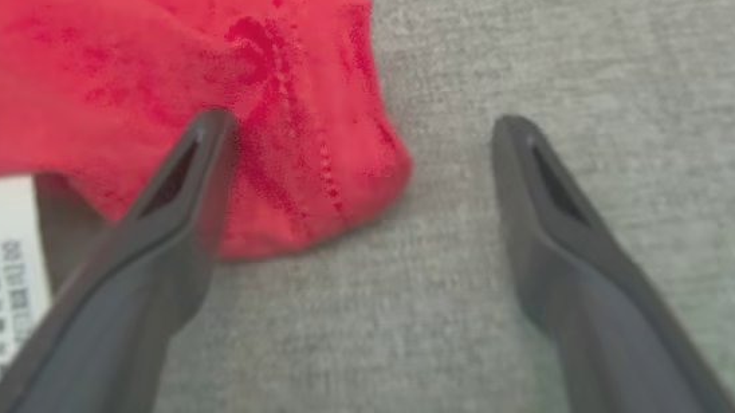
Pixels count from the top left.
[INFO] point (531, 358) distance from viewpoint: 92 millimeters
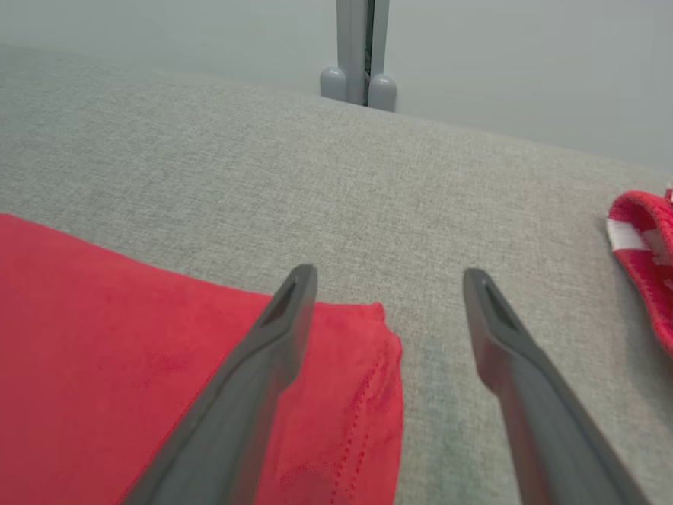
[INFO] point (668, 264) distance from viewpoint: 139 millimeters
